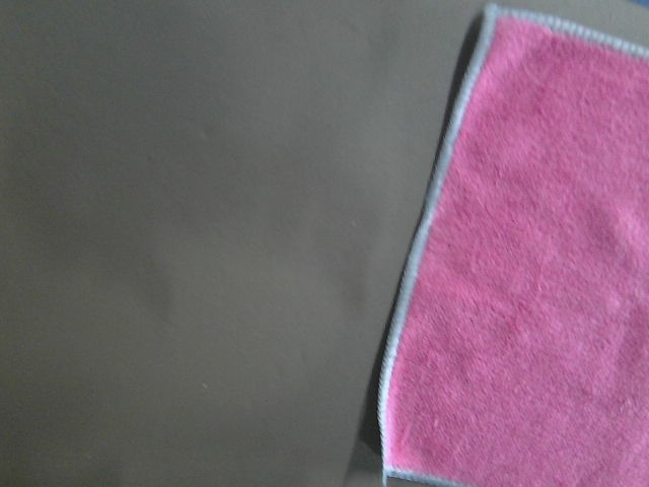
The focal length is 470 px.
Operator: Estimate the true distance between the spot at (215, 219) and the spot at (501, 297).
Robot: 6.0 inches
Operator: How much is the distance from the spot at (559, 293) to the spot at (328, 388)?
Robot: 5.1 inches
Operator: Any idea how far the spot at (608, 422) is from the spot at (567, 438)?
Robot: 1.0 inches
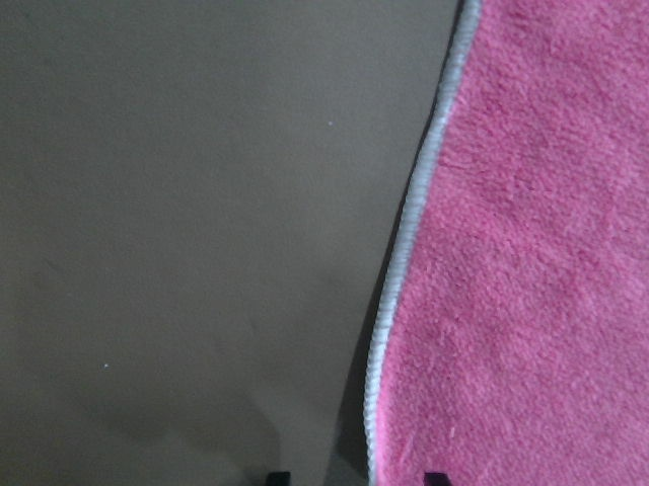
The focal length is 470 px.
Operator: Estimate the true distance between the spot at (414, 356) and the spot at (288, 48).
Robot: 4.5 inches
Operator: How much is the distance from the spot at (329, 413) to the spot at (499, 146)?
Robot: 4.3 inches
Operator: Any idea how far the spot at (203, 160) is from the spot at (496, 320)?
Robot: 4.5 inches
